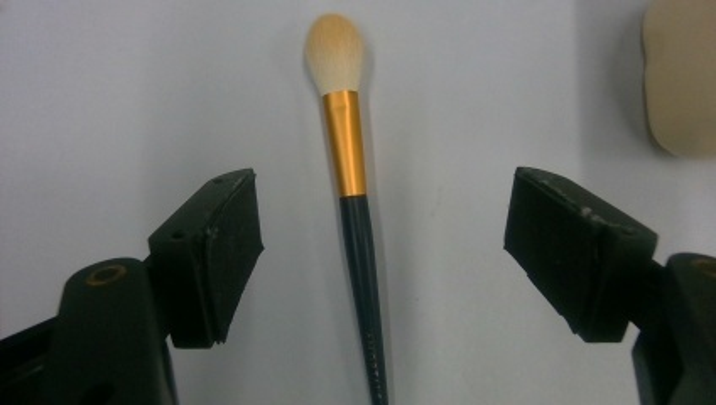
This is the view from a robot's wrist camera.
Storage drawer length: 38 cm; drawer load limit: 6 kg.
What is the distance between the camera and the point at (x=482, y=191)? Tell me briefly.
It's 16.9 centimeters away.
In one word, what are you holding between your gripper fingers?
Nothing
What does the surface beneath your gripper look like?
It is a plain, smooth, pale grey-white surface.
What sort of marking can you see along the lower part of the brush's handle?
A line of tiny, pale marks
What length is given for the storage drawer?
The storage drawer is 38 cm long.
